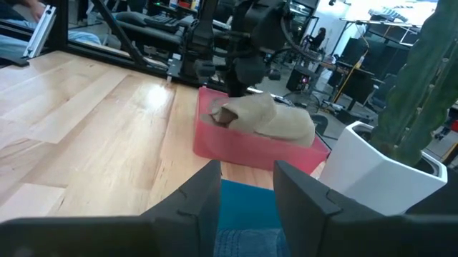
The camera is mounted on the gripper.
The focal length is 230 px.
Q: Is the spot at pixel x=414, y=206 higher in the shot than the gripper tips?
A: No.
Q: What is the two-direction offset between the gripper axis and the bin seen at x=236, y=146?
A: 0.4 cm right, 11.7 cm down.
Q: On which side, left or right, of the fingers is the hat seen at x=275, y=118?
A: Right.
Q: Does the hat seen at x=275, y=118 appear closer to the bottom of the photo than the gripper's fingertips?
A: No.
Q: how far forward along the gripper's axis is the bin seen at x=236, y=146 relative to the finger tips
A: About 27.8 cm.
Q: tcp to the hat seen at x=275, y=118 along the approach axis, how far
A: About 31.9 cm.
